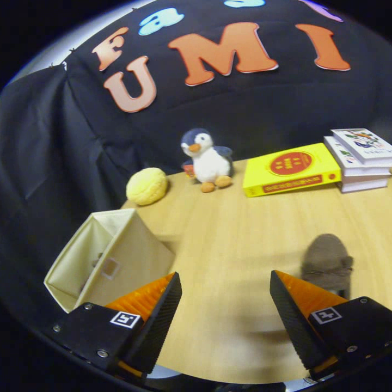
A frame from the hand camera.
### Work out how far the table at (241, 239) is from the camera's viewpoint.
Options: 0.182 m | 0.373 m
0.373 m

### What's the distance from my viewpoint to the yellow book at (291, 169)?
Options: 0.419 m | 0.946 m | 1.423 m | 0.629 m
0.419 m

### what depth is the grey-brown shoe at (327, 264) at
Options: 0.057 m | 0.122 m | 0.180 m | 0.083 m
0.180 m

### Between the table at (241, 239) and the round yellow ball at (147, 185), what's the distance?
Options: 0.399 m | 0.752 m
0.399 m

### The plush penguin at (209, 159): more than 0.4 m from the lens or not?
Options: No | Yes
Yes

